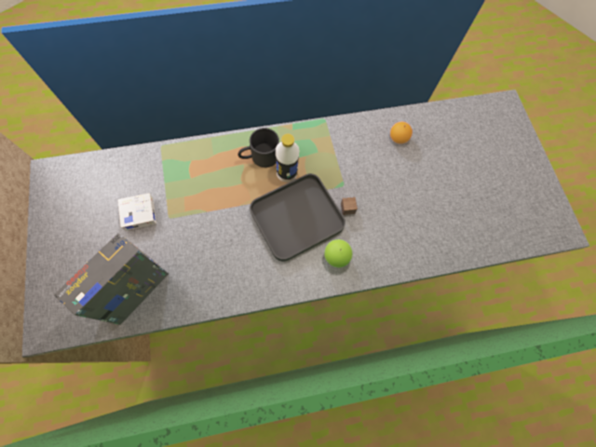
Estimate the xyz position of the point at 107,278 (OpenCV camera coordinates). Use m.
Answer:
(-0.360, 0.105, 0.710)

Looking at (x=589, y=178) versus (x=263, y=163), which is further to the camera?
(x=589, y=178)

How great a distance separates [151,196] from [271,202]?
312 millimetres

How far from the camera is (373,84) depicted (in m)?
1.535

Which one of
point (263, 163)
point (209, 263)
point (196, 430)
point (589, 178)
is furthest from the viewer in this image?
point (589, 178)

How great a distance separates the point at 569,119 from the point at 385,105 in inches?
51.71

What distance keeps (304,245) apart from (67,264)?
0.586 meters

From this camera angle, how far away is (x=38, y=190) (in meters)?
0.988

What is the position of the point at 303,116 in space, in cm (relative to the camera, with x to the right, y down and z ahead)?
(2.2, -46.8, 164.8)

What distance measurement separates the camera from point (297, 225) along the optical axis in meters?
0.978

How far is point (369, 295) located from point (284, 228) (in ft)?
3.207

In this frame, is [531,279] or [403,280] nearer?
[403,280]

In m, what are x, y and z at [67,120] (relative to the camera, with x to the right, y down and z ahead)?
(-1.275, -0.569, 2.078)

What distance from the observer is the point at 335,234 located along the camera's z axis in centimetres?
96.2

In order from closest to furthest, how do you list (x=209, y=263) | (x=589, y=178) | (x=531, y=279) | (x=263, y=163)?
1. (x=209, y=263)
2. (x=263, y=163)
3. (x=531, y=279)
4. (x=589, y=178)

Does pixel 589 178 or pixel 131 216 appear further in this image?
pixel 589 178

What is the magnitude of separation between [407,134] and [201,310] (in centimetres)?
71.1

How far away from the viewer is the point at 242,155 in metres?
1.009

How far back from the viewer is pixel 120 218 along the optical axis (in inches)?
36.99

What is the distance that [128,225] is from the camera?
3.066 feet

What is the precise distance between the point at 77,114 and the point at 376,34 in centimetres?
110.0

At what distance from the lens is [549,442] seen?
5.326ft

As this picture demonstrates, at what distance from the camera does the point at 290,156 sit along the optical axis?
90.5cm
